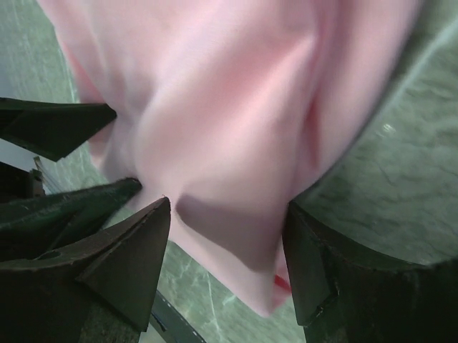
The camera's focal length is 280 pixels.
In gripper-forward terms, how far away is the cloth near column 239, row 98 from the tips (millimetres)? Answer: 22 millimetres
